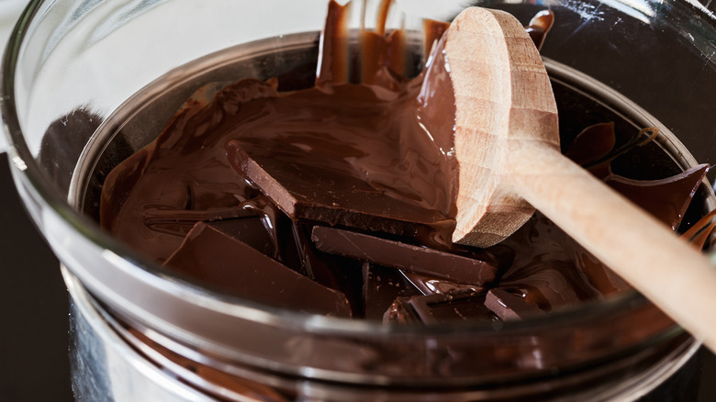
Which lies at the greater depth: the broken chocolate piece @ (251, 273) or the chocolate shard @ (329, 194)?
The chocolate shard

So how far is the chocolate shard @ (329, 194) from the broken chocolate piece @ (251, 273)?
1.8 inches

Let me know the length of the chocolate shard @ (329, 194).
2.4 inches

